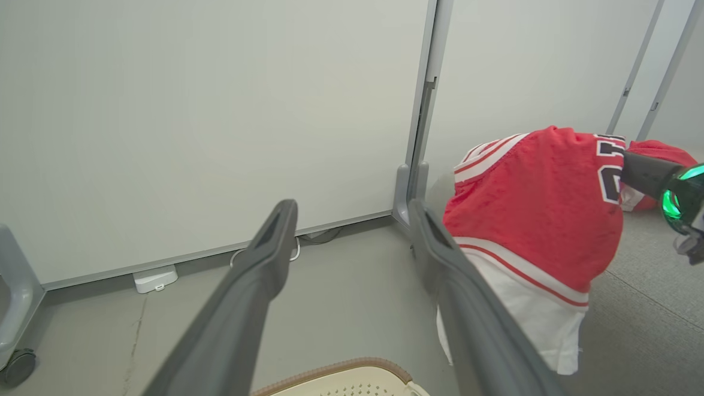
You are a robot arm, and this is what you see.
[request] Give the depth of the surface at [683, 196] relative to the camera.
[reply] 151 millimetres.
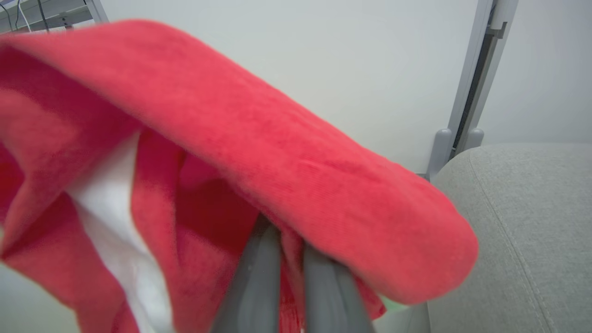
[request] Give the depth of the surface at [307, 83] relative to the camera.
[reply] 626 millimetres.
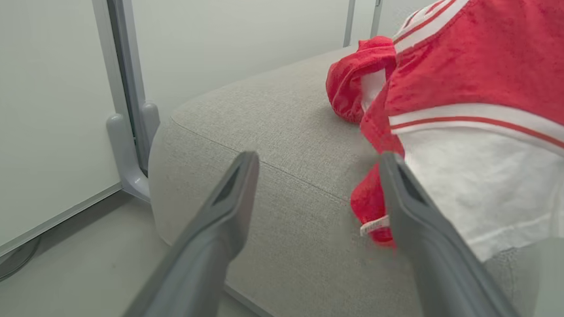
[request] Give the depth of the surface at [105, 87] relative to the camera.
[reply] 680 millimetres.
